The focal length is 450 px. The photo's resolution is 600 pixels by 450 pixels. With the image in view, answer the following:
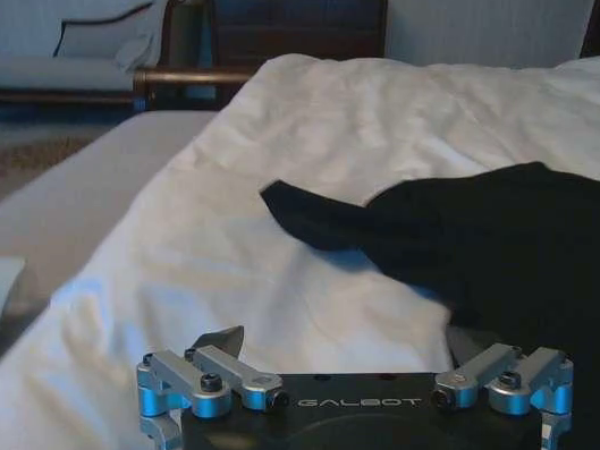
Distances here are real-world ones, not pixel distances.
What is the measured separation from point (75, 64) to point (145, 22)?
1.778 feet

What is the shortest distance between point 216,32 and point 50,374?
10.091ft

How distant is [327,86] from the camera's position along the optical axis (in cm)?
114.8

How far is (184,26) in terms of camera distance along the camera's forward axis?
2.911 m

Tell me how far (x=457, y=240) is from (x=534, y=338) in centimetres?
11.5

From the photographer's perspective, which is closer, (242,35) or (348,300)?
(348,300)

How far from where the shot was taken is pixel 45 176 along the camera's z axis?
1052 millimetres

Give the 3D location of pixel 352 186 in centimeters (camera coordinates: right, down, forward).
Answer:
(6.2, -4.5, 52.8)

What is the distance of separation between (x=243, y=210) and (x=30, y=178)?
7.460 feet

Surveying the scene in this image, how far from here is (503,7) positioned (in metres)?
3.245

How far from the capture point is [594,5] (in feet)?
10.273

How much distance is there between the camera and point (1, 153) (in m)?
2.640

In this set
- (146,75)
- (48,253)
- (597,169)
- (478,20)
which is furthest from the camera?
(478,20)

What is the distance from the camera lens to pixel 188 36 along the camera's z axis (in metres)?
3.044

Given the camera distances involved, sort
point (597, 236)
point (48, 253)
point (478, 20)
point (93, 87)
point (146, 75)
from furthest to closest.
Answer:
point (478, 20) → point (93, 87) → point (146, 75) → point (48, 253) → point (597, 236)

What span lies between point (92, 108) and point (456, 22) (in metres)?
2.865

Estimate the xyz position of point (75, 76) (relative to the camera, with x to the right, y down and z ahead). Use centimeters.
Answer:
(-141.8, -94.0, 289.9)

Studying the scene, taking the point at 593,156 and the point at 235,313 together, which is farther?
the point at 593,156

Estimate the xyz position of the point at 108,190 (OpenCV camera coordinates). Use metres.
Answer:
(-0.408, -0.072, 0.973)

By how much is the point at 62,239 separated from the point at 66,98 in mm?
2608

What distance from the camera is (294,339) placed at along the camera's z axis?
30.5cm

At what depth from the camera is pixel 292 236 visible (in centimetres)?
40.2

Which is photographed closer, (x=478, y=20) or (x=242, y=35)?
(x=242, y=35)
